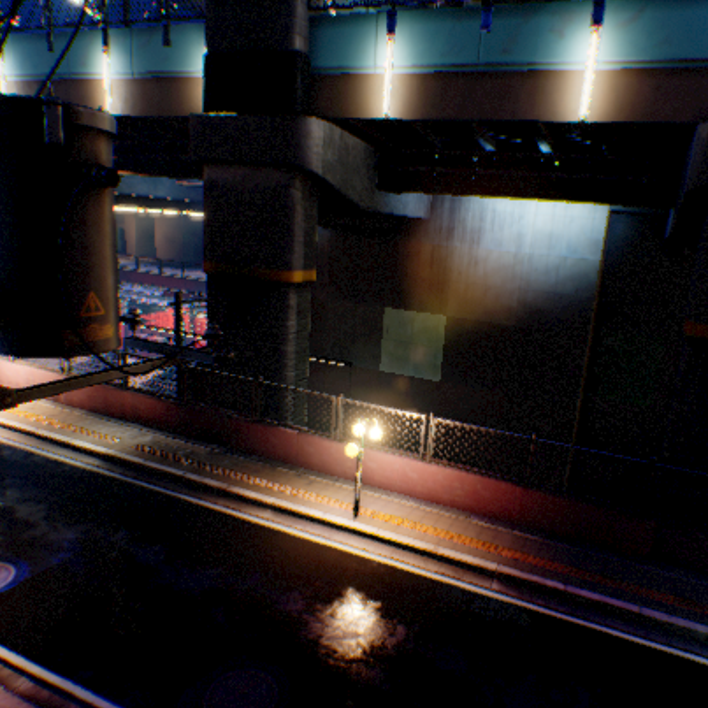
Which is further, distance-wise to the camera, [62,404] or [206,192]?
[62,404]

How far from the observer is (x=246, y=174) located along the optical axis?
54.4ft

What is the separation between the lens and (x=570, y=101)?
42.3ft

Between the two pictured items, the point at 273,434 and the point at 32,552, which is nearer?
the point at 32,552

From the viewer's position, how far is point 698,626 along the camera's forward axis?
955 cm

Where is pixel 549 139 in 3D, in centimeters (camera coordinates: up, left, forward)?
(610, -563, 1573)

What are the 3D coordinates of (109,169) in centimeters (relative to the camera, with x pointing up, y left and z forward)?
(115, 151, 375)

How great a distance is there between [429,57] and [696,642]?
14209 mm

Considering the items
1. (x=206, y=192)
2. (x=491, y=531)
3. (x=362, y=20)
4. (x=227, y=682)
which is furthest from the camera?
(x=206, y=192)

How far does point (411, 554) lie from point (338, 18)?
44.9 feet

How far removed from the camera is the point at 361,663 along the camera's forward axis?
8.93 metres

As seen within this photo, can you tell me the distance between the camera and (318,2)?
15890 mm

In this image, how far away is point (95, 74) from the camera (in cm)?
1954

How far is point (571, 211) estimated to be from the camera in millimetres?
21299

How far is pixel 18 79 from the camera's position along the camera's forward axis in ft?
69.7

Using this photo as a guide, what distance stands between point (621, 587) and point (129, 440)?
44.5 feet

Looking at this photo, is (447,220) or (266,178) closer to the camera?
(266,178)

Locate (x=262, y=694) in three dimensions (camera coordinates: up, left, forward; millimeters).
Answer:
(-5039, 1303, 8325)

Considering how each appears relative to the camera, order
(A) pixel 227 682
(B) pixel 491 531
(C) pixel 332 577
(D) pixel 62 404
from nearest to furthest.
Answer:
1. (A) pixel 227 682
2. (C) pixel 332 577
3. (B) pixel 491 531
4. (D) pixel 62 404

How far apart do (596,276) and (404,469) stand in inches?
491

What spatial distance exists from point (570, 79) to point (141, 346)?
12006 mm

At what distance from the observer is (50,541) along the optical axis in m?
12.1

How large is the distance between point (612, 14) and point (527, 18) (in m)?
1.88
